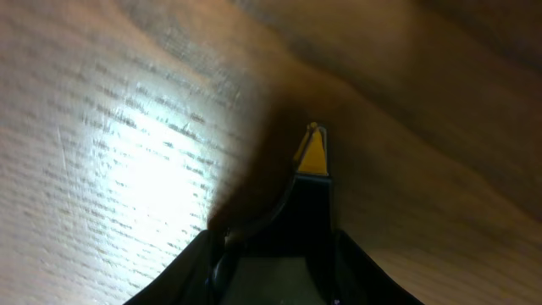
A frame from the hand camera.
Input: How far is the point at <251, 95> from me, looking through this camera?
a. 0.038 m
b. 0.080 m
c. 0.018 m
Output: b
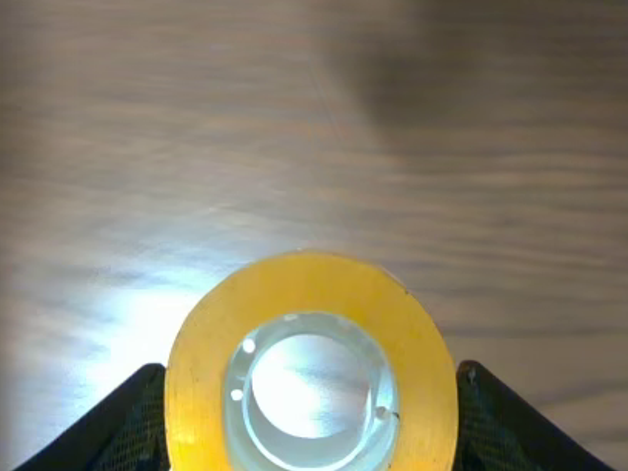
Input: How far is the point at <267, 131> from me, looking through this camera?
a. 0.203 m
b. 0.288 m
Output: a
